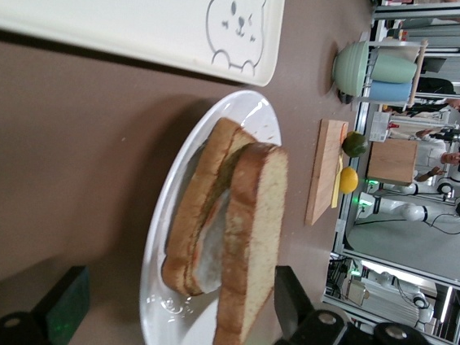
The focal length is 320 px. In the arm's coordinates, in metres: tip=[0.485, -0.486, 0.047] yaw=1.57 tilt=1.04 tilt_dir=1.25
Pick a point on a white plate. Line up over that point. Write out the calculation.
White plate: pixel (175, 320)
Going straight down, the gripper lands at: (148, 257)
Gap right in the picture ≈ 0.031 m
Gap up in the picture ≈ -0.084 m
Picture right, in the arm's axes = (cos(yaw), sin(yaw)) = (cos(1.57), sin(1.57)) = (0.001, 1.000)
Picture up, in the arm's axes = (-sin(yaw), cos(yaw)) = (-1.000, 0.001)
Move = gap right × picture right + gap up × picture up = 0.031 × (0.001, 1.000) + (-0.084) × (-1.000, 0.001) = (0.084, 0.031) m
Goal = tip + move = (0.485, -0.486) + (0.084, 0.031) = (0.569, -0.455) m
Distance to move = √(0.084² + 0.031²) = 0.090 m
Lined up to begin with (within 0.02 m)? 0.090 ≥ 0.02, so no
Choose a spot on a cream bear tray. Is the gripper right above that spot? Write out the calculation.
Cream bear tray: pixel (196, 13)
Going straight down, the gripper lands at: (148, 257)
Gap right in the picture ≈ 0.097 m
Gap up in the picture ≈ 0.129 m
Picture right, in the arm's axes = (cos(yaw), sin(yaw)) = (cos(1.57), sin(1.57)) = (0.001, 1.000)
Picture up, in the arm's axes = (-sin(yaw), cos(yaw)) = (-1.000, 0.001)
Move = gap right × picture right + gap up × picture up = 0.097 × (0.001, 1.000) + 0.129 × (-1.000, 0.001) = (-0.129, 0.097) m
Goal = tip + move = (0.485, -0.486) + (-0.129, 0.097) = (0.356, -0.389) m
Distance to move = √((-0.129)² + 0.097²) = 0.161 m
Lined up (within 0.02 m)? 0.161 ≥ 0.02, so no
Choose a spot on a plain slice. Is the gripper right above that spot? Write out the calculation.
Plain slice: pixel (211, 178)
Going straight down, the gripper lands at: (148, 257)
Gap right in the picture ≈ 0.061 m
Gap up in the picture ≈ 0.024 m
Picture right, in the arm's axes = (cos(yaw), sin(yaw)) = (cos(1.57), sin(1.57)) = (0.001, 1.000)
Picture up, in the arm's axes = (-sin(yaw), cos(yaw)) = (-1.000, 0.001)
Move = gap right × picture right + gap up × picture up = 0.061 × (0.001, 1.000) + 0.024 × (-1.000, 0.001) = (-0.024, 0.061) m
Goal = tip + move = (0.485, -0.486) + (-0.024, 0.061) = (0.461, -0.425) m
Distance to move = √((-0.024)² + 0.061²) = 0.066 m
Lined up (within 0.02 m)? 0.066 ≥ 0.02, so no
